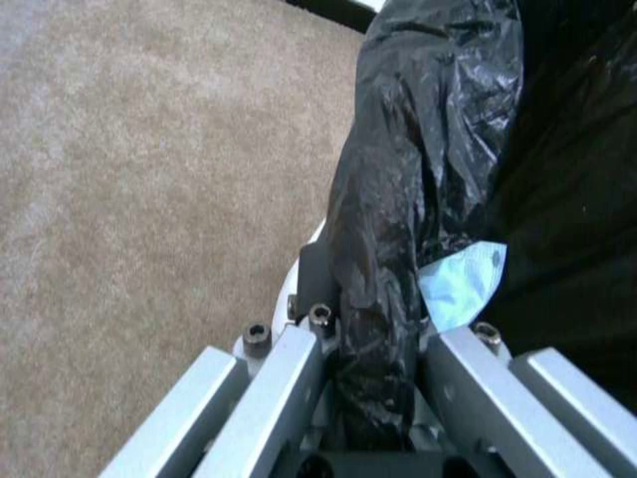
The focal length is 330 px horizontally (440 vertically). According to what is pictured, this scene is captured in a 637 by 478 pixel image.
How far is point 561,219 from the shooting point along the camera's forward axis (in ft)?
0.626

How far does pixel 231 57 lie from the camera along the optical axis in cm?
61.2

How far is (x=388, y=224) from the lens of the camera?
0.304ft

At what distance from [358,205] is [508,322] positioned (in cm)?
17.8

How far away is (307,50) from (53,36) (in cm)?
44.3

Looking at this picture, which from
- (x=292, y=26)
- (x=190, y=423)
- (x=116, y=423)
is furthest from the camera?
(x=292, y=26)

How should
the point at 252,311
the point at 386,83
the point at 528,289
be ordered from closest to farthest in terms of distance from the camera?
the point at 386,83 < the point at 528,289 < the point at 252,311

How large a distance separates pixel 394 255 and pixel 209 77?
1.876 feet

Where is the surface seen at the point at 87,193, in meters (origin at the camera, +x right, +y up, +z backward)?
(-0.302, 0.046, -0.420)

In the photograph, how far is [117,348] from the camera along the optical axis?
1.174 ft

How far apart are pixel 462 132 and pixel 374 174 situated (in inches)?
1.16

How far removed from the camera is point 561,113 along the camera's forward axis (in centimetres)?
18.0

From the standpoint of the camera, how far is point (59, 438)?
31.2 cm

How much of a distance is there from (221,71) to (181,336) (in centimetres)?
37.9

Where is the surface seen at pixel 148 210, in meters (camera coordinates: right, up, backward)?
(-0.229, 0.030, -0.437)

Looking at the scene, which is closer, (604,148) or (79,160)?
(604,148)

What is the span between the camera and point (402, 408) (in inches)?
3.51

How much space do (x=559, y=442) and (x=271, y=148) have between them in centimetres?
52.4

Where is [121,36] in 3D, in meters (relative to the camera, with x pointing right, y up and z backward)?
(-0.338, 0.263, -0.553)

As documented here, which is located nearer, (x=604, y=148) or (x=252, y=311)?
(x=604, y=148)

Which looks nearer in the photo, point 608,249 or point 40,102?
point 608,249

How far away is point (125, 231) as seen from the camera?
16.32 inches

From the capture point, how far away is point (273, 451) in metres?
0.067
